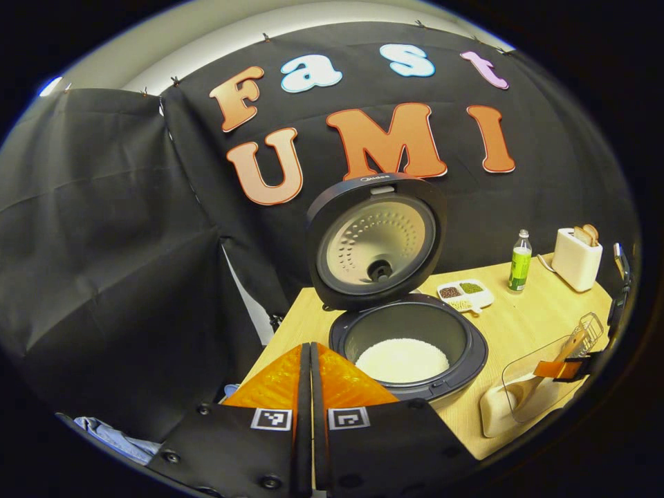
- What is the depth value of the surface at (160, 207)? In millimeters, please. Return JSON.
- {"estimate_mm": 671}
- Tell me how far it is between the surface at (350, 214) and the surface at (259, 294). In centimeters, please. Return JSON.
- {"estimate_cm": 101}
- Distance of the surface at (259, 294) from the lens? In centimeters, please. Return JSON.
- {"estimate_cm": 114}
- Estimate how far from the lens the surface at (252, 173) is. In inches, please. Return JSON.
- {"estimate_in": 32}
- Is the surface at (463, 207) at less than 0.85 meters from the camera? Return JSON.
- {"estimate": true}
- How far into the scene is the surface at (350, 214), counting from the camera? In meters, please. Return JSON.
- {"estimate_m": 0.29}
